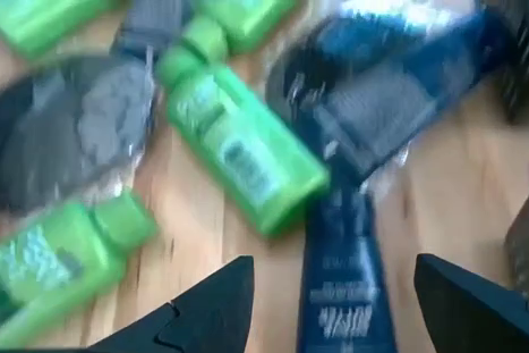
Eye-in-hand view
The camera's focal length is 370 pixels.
My fingers vs the dark blue packet @ (x=391, y=78): how far apart, left to right? -> 1.1 inches right.
My fingers vs the grey disc @ (x=50, y=129): how far apart, left to right? -> 5.2 inches left.
you're the gripper. is the dark blue tube @ (x=340, y=318) less than 0.6 inches from your fingertips? Write 1 for yes and 0 for no. -> 0
Compute the depth of the grey disc @ (x=50, y=129) in camera coordinates. -> 6.9 inches.
up or down in the picture so the gripper points at the grey disc @ (x=50, y=129) -> Up.
